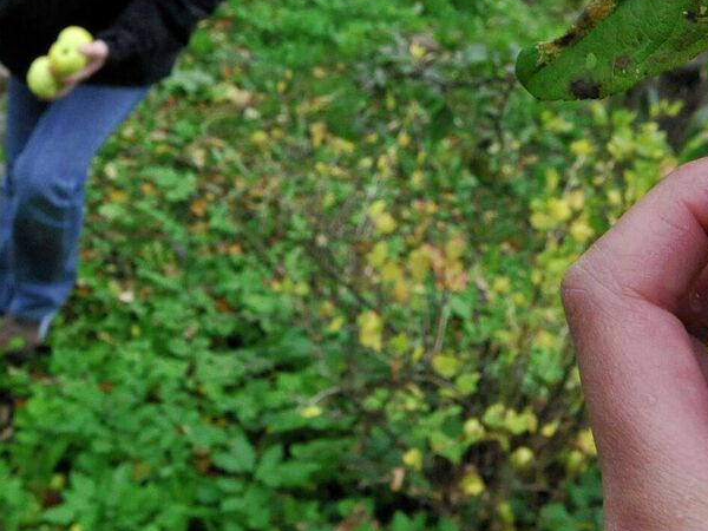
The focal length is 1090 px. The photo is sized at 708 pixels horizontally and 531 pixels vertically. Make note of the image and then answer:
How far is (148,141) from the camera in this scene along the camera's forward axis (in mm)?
4715

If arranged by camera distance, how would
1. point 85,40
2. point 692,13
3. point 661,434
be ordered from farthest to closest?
point 85,40, point 661,434, point 692,13

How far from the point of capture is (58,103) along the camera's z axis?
3072 mm

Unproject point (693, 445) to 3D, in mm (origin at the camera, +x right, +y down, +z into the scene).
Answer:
(250, 131, 808)

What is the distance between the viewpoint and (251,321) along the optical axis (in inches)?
145

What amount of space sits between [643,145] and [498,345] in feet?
2.15

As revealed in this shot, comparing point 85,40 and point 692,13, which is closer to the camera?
point 692,13

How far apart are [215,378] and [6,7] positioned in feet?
4.06

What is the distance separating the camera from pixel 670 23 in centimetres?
61

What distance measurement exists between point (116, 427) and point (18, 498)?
345 millimetres

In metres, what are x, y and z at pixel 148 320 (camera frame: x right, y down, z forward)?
(-0.67, 0.17, 3.58)

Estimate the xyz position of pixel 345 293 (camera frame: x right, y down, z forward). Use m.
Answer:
(-0.03, 0.08, 3.36)

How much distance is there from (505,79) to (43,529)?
5.32ft

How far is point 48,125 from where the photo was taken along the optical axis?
9.93 feet

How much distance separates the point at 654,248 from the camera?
89cm

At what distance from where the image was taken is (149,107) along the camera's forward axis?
16.2ft

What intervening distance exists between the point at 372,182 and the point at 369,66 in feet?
3.48

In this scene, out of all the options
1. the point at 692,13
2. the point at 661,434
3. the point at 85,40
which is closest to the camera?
the point at 692,13

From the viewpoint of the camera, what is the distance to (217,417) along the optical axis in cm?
317

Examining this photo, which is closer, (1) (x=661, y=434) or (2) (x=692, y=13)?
(2) (x=692, y=13)

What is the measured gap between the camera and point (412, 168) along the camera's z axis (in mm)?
4056

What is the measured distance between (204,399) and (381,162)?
1117mm
